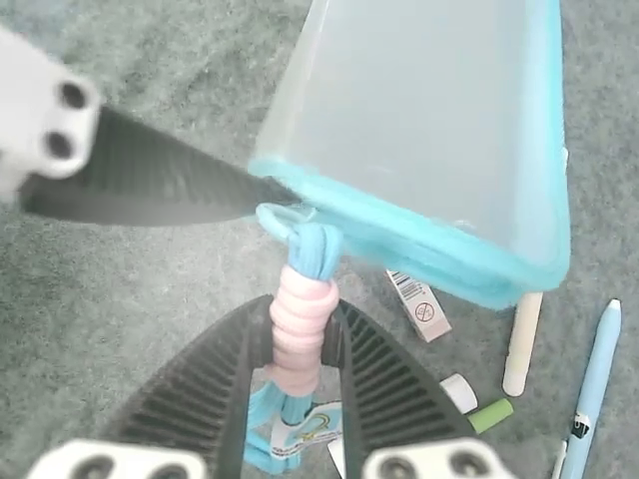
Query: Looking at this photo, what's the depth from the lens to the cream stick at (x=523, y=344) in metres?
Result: 0.257 metres
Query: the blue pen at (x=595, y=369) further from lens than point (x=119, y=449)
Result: Yes
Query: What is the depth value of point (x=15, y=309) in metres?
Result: 0.223 metres
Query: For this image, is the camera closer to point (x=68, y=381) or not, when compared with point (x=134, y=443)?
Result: No
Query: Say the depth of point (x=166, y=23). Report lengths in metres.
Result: 0.235 metres
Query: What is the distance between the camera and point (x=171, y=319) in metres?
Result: 0.234 metres
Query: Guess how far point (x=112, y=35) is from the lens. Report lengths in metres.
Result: 0.231 metres
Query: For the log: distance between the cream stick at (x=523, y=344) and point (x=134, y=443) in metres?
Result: 0.231 metres
